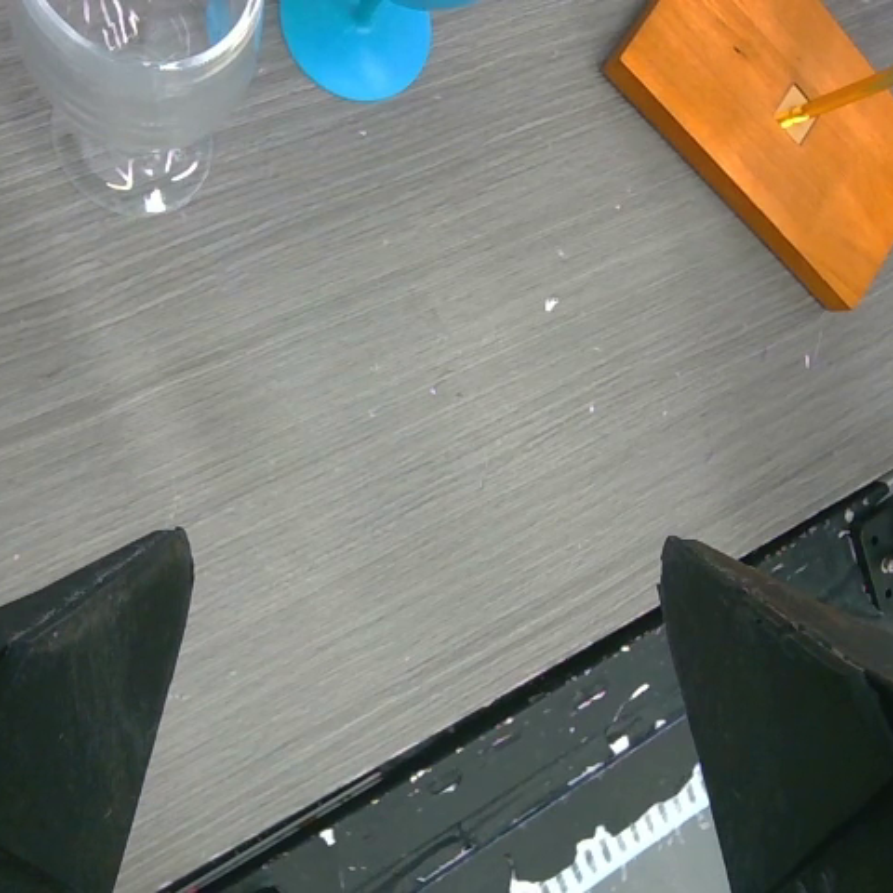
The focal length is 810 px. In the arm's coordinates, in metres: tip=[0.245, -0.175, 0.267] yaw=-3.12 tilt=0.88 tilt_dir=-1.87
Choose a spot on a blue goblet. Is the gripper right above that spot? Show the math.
Blue goblet: at (358, 41)
Spot straight below the gripper: (242, 464)
Offset right in the picture ≈ 0.054 m
Offset up in the picture ≈ 0.201 m
Picture right, in the arm's axes = (cos(yaw), sin(yaw)) = (cos(-3.12), sin(-3.12)) = (-1.000, -0.022)
Picture up, in the arm's axes = (-sin(yaw), cos(yaw)) = (0.022, -1.000)
Move = offset right * picture right + offset up * picture up = 0.054 * (-1.000, -0.022) + 0.201 * (0.022, -1.000) = (-0.050, -0.202) m
New position = tip + move = (0.245, -0.175) + (-0.050, -0.202) = (0.195, -0.377) m
Length of the move = sqrt((-0.050)^2 + (-0.202)^2) = 0.208 m
Lined up (within 0.02 m)? 0.208 >= 0.02, so no
